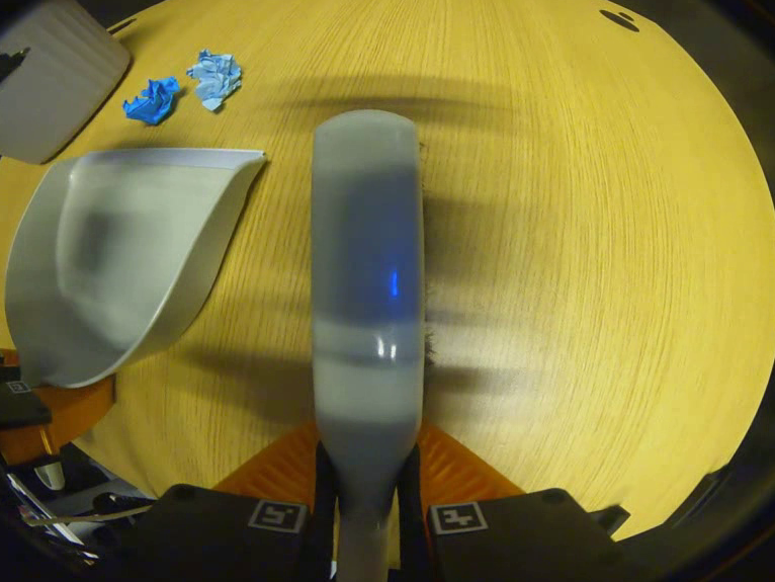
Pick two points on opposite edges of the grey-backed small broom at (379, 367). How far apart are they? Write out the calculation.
Real size ≈ 3.7 cm
Edges: (313, 369), (424, 367)
Size in the image = √((424 − 313)² + (369 − 367)²) = 111 px
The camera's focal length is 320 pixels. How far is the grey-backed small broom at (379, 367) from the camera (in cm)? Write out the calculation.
Distance from the camera = focal length × real size / size in the image = 320 × 3.7 / 111 = 10.7 cm
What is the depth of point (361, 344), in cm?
9.8
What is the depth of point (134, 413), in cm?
15.7
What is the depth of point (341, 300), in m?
0.099
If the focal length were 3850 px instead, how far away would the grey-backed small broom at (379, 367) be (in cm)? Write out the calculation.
Distance from the camera = focal length × real size / size in the image = 3850 × 3.7 / 111 = 128.3 cm
